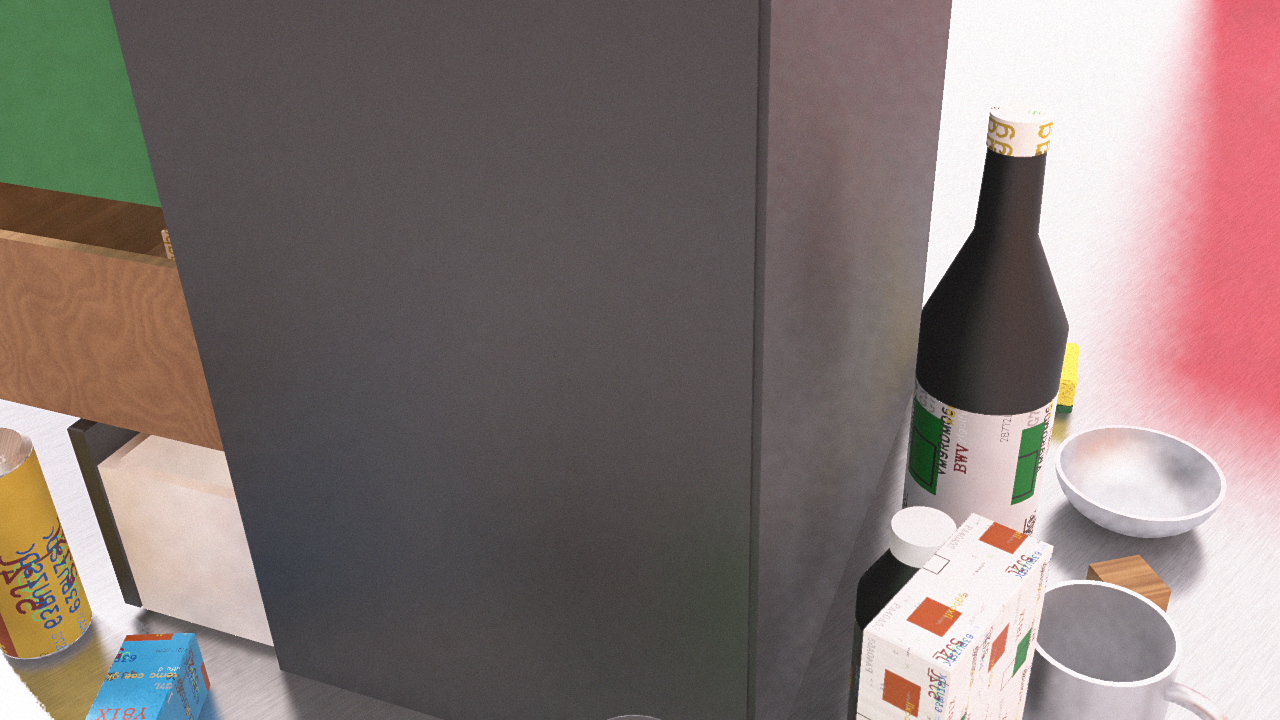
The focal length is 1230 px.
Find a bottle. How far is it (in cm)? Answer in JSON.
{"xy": [992, 345], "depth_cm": 62.0}
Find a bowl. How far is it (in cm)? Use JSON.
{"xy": [1139, 480], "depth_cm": 82.2}
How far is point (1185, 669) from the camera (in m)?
0.683
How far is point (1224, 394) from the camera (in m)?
0.916
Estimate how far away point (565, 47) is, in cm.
43.9
